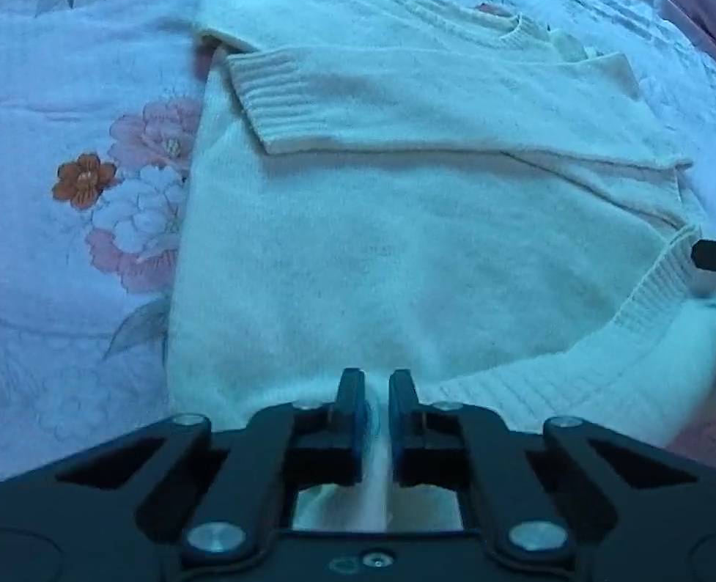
(1) Give the depth of point x=329, y=274 relative to the camera. Measure in mm. Tell me briefly.
Solution: From the lens, point x=329, y=274 is about 225 mm away.
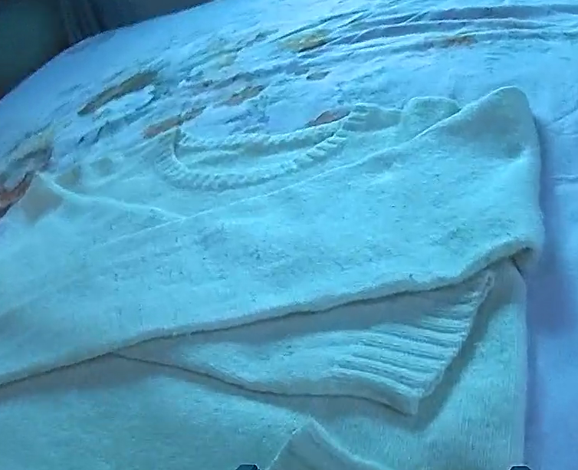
(2) Give the depth of point x=136, y=360 relative to the camera. Measure in mm. Tell me briefly.
Solution: From the lens, point x=136, y=360 is about 259 mm away.
